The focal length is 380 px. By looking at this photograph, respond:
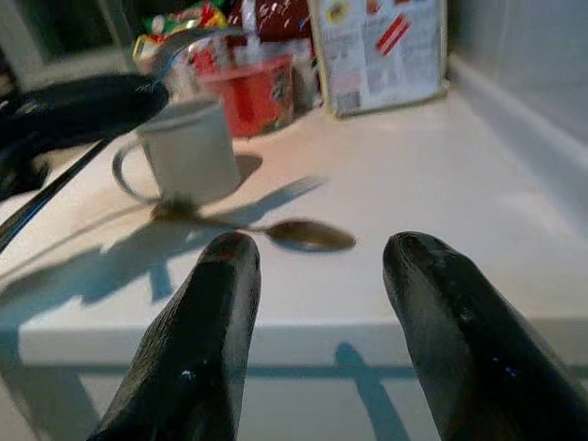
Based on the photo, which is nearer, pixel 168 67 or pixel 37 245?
pixel 168 67

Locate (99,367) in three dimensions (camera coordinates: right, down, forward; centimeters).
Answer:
(-12.4, 9.3, 23.8)

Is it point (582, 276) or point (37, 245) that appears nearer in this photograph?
point (582, 276)

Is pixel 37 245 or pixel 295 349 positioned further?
pixel 37 245

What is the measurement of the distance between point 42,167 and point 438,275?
0.194 metres

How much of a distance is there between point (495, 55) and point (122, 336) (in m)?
0.390

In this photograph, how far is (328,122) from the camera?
1.538 feet

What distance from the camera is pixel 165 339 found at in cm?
6.2

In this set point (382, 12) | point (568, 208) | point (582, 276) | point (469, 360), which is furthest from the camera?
point (382, 12)

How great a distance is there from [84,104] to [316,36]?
0.328m

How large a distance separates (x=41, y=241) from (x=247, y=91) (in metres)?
0.266

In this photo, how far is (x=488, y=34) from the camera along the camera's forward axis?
364 millimetres

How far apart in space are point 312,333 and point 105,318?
0.127 metres

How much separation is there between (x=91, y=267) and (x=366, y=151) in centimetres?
26.1

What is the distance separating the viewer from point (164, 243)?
286mm

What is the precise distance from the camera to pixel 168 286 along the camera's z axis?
24.2 cm

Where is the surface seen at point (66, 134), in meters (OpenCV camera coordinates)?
(-0.106, -0.040, 0.174)

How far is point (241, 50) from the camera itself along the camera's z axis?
1.757 feet

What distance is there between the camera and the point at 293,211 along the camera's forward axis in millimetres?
291

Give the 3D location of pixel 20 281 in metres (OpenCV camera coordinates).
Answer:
(-0.203, 0.045, 0.278)

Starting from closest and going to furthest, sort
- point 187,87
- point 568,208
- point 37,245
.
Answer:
point 568,208, point 37,245, point 187,87

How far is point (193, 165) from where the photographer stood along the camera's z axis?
12.47 inches

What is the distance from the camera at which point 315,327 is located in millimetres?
194
